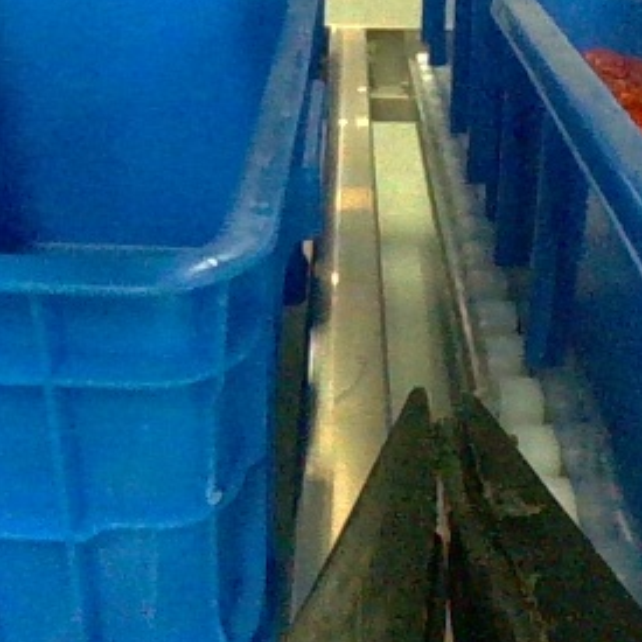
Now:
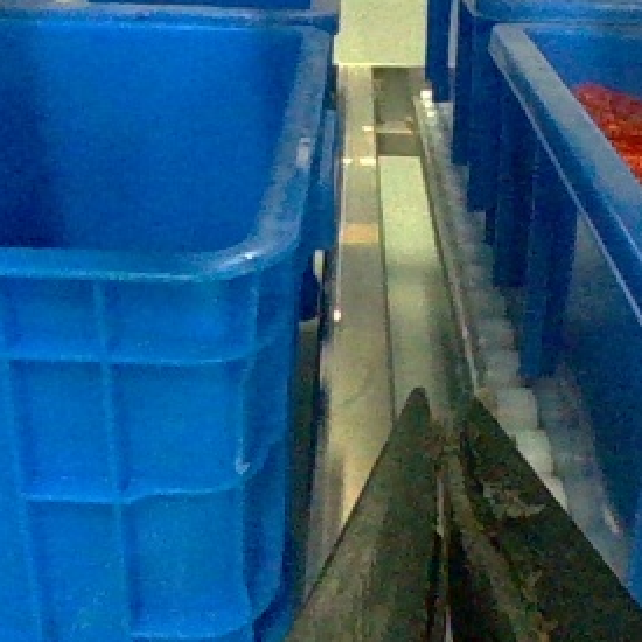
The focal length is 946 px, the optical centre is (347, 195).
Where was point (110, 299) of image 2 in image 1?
[53, 315]
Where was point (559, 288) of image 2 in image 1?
[568, 273]
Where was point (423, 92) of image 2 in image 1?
[419, 55]
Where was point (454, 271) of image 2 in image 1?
[452, 249]
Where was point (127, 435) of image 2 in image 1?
[79, 465]
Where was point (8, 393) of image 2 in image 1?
out of view
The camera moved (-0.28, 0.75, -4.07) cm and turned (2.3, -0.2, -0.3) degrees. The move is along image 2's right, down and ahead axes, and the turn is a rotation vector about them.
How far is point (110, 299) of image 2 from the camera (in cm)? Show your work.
Match in image 1: (53, 315)
Lens distortion: small
Without the rotation = (53, 315) rotated by (-2.3, 0.2, 0.3) degrees = (54, 352)
Parallax in x = 54 - 110 = -56 px
Pixels from centre = 54 - 347 = -293 px
Depth = (focal length · move right - pixels from centre · move ahead) / parallax = (946 · (-0.28) - (-293) · (-4.07)) / (-56) = (-264.88 - 1192.51) / (-56) = -1457.39 / (-56) = 26.0 cm
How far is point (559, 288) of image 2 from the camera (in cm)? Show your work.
Match in image 1: (568, 273)
Lens distortion: small
Without the rotation = (568, 273) rotated by (-2.3, 0.2, 0.3) degrees = (572, 313)
Parallax in y = 313 - 288 = 25 px
Pixels from centre = 313 - 195 = 118 px
Depth = (focal length · move down - pixels from centre · move ahead) / parallax = (946 · 0.75 - 118 · (-4.07)) / 25 = (709.5 - (-480.26)) / 25 = 1189.76 / 25 = 47.6 cm
